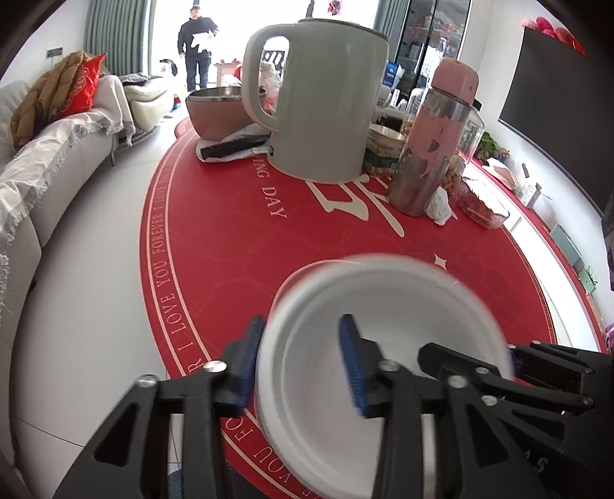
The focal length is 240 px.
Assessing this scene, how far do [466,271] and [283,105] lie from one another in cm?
33.2

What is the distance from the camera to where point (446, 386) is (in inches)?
2.51

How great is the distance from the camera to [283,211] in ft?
0.875

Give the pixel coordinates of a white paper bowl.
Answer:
[384,346]

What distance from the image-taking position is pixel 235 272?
0.659 ft

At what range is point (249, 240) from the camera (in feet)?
0.751

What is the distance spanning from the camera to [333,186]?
32.3cm

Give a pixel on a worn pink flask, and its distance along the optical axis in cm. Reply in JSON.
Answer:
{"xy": [434, 146], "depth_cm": 22.8}

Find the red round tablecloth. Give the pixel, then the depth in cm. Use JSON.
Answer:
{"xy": [230, 238], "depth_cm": 22.7}

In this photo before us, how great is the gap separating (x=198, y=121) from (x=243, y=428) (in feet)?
1.449

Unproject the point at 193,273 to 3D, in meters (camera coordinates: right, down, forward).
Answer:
(-0.095, 0.010, 0.192)

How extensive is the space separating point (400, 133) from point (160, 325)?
468 millimetres

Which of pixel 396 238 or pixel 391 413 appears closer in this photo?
pixel 391 413

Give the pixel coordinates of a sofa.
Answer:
(58, 154)

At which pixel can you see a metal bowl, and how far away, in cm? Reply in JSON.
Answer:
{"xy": [215, 111], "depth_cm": 31.5}

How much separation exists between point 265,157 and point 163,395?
1.203 ft

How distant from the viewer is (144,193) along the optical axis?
95.8cm

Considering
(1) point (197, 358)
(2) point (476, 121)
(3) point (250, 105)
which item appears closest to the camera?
(1) point (197, 358)

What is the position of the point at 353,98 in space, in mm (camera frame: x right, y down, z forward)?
(69, -216, 252)

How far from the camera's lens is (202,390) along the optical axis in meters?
0.063

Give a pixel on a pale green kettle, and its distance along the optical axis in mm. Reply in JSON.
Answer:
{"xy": [326, 104], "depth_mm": 254}

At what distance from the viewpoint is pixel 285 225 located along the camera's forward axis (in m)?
0.252

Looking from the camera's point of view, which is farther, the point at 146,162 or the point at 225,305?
the point at 146,162
